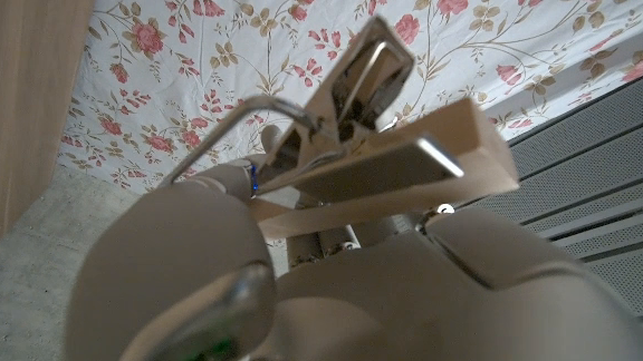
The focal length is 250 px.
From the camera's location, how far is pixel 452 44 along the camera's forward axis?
494 millimetres

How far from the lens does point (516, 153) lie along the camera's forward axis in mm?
1335

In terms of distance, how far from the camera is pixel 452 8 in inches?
17.92

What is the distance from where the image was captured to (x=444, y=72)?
531 millimetres

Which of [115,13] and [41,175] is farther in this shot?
[41,175]

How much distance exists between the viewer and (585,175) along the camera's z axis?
1103 millimetres

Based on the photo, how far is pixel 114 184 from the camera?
0.834 metres

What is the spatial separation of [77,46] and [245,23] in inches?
13.04

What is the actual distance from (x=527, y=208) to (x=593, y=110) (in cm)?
49.0

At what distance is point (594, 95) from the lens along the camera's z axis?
0.557 metres

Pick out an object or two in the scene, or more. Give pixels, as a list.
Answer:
- metal clip (344, 91)

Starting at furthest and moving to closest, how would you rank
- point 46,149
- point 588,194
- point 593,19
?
point 588,194 → point 46,149 → point 593,19

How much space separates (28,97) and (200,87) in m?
0.288

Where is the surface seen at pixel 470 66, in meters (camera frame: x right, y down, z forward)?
(0.299, -0.211, 0.519)

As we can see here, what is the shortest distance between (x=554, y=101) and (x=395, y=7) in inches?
15.95

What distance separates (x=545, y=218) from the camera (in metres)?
1.133

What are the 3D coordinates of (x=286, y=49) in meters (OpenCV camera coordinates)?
(-0.073, -0.247, 0.514)

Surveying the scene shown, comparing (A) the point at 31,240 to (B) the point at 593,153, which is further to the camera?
(B) the point at 593,153
